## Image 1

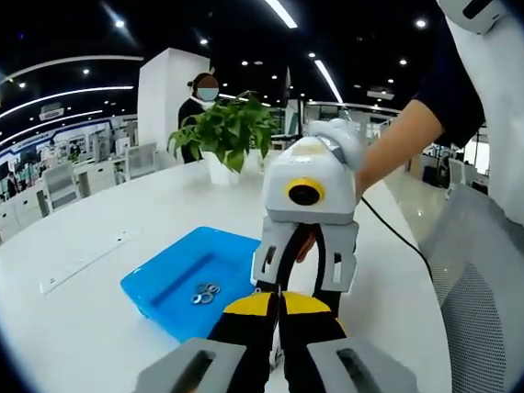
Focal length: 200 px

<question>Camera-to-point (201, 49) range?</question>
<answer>I'd estimate 2.87 m.</answer>
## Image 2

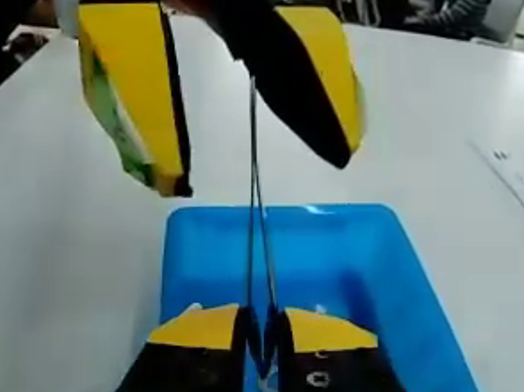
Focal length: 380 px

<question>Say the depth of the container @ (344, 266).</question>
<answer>Depth: 0.22 m.</answer>
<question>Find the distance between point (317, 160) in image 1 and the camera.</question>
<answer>It's roughly 0.13 m from the lens.</answer>
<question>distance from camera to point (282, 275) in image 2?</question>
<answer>Roughly 0.22 m from the viewpoint.</answer>
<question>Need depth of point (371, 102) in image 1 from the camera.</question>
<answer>Roughly 4.59 m.</answer>
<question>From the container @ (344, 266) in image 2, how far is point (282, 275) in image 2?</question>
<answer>They're about 0.04 m apart.</answer>
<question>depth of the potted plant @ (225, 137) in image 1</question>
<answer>It's roughly 0.60 m from the lens.</answer>
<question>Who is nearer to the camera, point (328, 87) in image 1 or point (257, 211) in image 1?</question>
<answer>Going with point (257, 211) in image 1.</answer>
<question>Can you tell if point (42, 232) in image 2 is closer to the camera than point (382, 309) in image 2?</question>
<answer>nope</answer>
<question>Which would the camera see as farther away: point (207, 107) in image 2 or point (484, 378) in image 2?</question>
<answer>Point (207, 107) in image 2 is more distant.</answer>
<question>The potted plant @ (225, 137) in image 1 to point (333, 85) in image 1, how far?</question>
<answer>Looks like 5.34 m.</answer>
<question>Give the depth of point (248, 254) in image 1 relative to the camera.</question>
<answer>Roughly 0.27 m.</answer>
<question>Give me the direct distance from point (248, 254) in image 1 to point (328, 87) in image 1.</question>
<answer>About 5.80 m.</answer>
